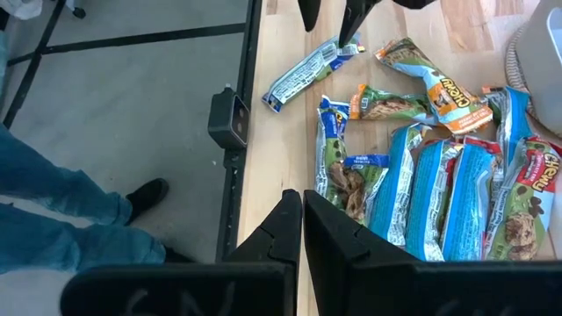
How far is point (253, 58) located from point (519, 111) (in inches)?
11.35

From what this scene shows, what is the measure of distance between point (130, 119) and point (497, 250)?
1.545m

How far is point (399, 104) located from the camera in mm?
287

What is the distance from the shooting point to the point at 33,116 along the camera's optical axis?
1572mm

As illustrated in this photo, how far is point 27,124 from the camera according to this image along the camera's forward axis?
155.8cm

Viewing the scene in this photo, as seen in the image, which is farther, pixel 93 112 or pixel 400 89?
pixel 93 112

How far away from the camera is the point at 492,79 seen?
11.78 inches

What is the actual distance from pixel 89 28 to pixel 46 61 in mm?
318

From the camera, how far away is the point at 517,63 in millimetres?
292

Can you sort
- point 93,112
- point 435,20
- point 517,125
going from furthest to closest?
point 93,112
point 435,20
point 517,125

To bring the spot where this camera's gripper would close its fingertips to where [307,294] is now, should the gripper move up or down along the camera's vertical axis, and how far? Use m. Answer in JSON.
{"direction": "down", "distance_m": 0.105}

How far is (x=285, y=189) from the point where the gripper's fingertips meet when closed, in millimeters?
186

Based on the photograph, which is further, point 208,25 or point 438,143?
point 208,25

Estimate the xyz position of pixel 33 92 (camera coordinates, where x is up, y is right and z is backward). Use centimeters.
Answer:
(36.6, -142.5, -163.9)

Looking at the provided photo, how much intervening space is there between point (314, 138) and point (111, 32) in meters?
1.900

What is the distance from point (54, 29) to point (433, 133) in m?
2.371

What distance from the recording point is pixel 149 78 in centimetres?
151.6

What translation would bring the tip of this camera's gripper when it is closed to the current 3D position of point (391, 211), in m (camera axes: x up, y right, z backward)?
(-0.029, 0.084, -0.135)

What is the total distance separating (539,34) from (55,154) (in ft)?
5.976

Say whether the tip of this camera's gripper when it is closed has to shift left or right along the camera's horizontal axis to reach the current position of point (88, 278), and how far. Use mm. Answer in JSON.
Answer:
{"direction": "left", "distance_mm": 34}

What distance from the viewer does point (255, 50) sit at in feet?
1.223

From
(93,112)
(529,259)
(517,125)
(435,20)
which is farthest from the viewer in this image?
(93,112)

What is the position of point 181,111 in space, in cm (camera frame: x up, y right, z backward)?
(21.9, -48.1, -139.4)

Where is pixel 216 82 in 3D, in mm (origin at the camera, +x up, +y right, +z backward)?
(366, -315, -1420)

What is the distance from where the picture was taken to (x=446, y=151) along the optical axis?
0.257 meters

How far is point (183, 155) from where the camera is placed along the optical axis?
1297mm

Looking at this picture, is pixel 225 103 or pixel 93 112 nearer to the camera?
pixel 225 103
